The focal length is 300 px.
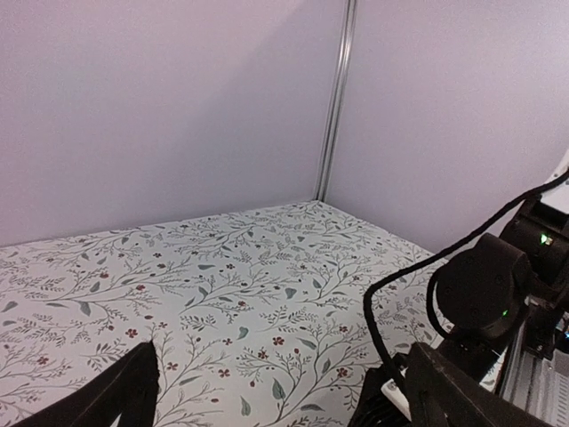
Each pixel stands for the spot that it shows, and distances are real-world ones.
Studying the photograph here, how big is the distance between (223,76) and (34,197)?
0.50 meters

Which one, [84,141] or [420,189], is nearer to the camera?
[84,141]

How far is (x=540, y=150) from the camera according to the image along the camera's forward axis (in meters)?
0.54

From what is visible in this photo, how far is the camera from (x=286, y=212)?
86.6cm

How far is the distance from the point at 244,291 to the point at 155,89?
1.471ft

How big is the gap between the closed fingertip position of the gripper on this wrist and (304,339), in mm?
330

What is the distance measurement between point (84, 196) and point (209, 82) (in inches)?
14.83

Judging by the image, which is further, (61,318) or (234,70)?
(234,70)

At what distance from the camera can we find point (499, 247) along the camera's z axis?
0.17 meters

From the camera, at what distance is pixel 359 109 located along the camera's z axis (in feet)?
3.02

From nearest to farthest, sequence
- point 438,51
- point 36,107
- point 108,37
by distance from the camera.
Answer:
point 36,107 < point 108,37 < point 438,51

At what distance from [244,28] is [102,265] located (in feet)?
2.02

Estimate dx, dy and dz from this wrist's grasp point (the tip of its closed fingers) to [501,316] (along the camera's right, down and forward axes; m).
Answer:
(0.141, 0.017, 0.058)

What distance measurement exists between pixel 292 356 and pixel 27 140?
0.59 meters

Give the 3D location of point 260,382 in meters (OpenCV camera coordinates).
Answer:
(-0.024, 0.201, 0.314)

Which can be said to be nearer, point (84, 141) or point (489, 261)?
point (489, 261)

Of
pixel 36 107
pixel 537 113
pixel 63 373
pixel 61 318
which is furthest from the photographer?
pixel 537 113

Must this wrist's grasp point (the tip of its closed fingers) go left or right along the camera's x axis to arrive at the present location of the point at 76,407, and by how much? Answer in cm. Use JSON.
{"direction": "left", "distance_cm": 5.0}

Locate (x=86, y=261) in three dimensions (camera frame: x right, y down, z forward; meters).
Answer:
(-0.355, 0.094, 0.469)

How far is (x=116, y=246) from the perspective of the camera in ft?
1.76

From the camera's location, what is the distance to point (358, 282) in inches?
22.06

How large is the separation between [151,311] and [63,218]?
1.053ft

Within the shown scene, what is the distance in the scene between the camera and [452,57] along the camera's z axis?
2.198 feet

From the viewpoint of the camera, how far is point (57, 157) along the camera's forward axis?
476mm

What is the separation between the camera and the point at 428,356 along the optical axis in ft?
0.26

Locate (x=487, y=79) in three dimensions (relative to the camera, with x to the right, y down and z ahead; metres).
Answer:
(0.532, -0.335, 0.613)

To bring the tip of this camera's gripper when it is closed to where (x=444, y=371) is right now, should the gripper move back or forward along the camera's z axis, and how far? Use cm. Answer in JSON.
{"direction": "back", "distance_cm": 2.4}
